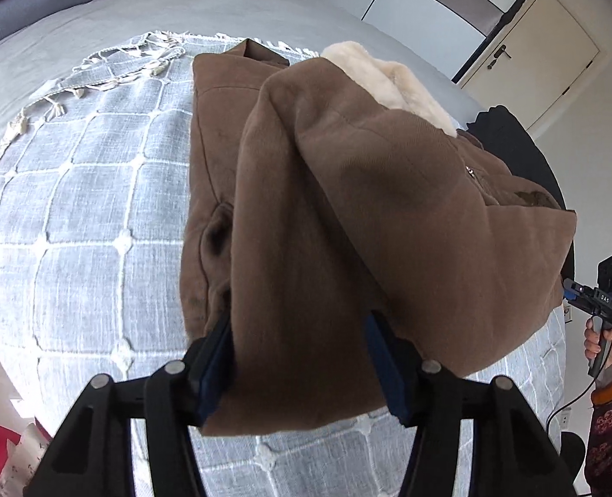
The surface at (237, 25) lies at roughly 39.9 cm from the camera.
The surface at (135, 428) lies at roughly 9.3 cm from the camera.
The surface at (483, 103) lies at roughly 191.8 cm from the camera.
